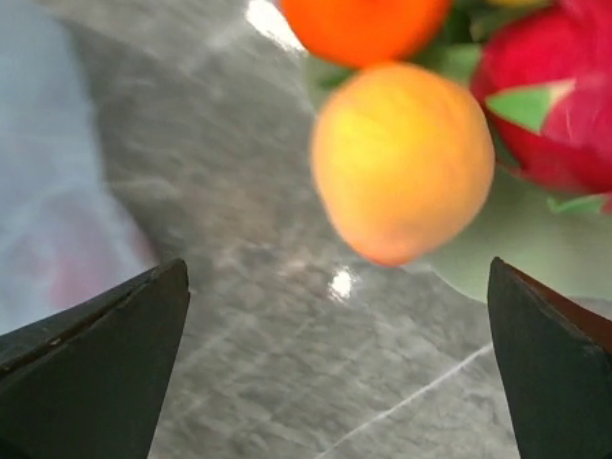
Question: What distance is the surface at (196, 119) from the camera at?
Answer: 36.8 cm

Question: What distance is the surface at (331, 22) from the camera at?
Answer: 21.4 cm

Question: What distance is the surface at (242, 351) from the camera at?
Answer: 37.5 cm

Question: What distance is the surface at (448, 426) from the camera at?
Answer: 32.8 cm

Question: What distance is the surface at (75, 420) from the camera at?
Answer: 9.6 cm

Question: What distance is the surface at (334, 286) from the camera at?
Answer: 34.5 cm

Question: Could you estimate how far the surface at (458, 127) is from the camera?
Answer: 20.4 cm

